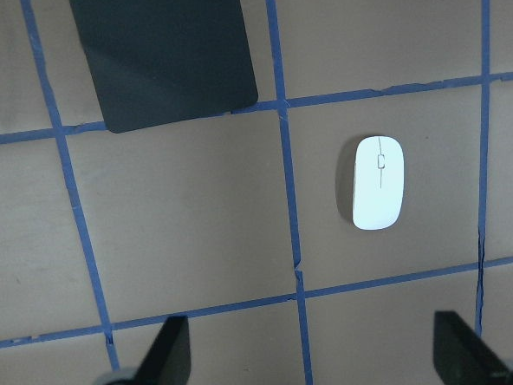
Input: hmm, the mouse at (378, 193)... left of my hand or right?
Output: right
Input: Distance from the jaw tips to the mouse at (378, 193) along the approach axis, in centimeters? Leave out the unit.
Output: 30.6
